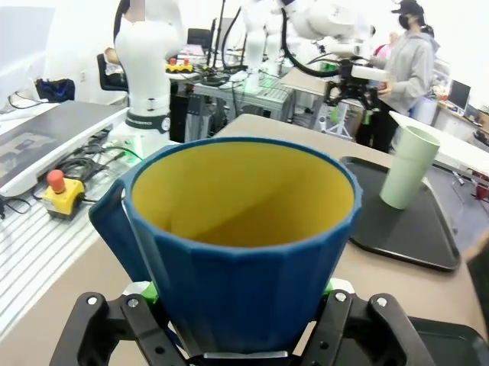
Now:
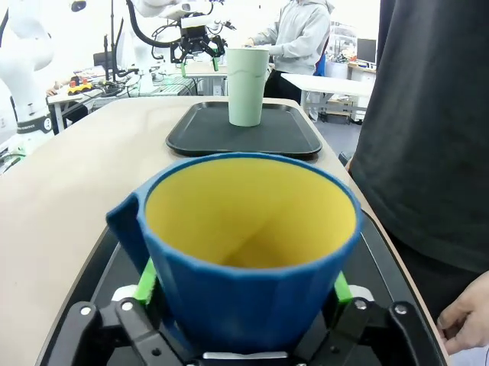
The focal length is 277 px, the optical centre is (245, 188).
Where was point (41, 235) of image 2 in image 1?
hidden
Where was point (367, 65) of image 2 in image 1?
[455, 109]
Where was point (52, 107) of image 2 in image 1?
hidden
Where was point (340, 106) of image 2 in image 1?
hidden
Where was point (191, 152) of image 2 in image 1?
[364, 245]
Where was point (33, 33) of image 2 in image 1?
[165, 16]
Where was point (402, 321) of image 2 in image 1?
on the gripper
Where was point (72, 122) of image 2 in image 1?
hidden
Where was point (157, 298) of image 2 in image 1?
on the gripper
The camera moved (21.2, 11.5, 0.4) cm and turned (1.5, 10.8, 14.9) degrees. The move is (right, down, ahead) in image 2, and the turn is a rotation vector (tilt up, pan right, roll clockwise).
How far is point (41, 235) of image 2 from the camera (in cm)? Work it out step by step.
Match in image 1: hidden, so can't triangulate
Depth by eye ≈ 24.7 cm
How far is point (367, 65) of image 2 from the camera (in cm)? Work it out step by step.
Match in image 1: (455, 109)
Lens distortion: too large to triangulate
Depth by eye ≈ 345.8 cm
